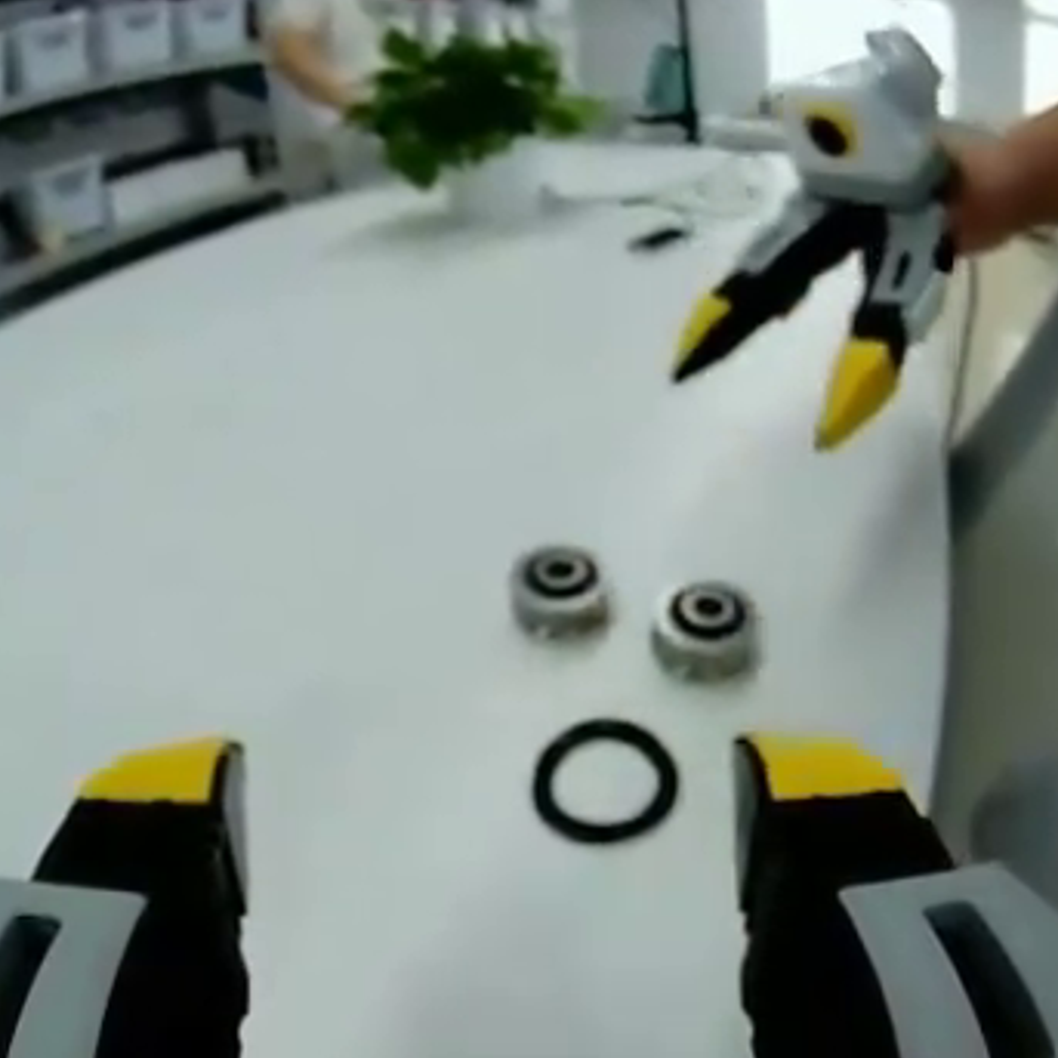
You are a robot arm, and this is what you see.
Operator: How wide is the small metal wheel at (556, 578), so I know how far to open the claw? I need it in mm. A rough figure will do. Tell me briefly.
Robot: Roughly 36 mm.
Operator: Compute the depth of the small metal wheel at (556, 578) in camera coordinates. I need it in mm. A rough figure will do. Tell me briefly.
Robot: Roughly 258 mm.
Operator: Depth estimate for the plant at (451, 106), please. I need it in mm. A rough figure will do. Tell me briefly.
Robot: Roughly 802 mm.
